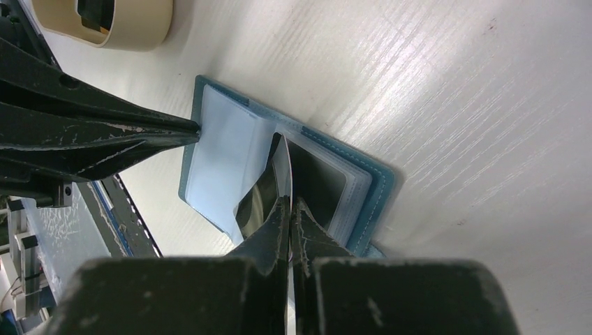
The surface at column 241, row 105 — depth?
0.185 m.

Has the surface at column 519, row 205 got more than 0.16 m of space between it and the camera? Answer yes or no.
No.

Tell me how far it is between the surface at column 539, row 314 and the surface at column 432, row 74.
0.102 m.

depth from camera for the surface at column 432, row 74
0.123 m.

What's the length of the vector from the surface at column 442, row 172 to the surface at column 241, row 105?
0.118 m.

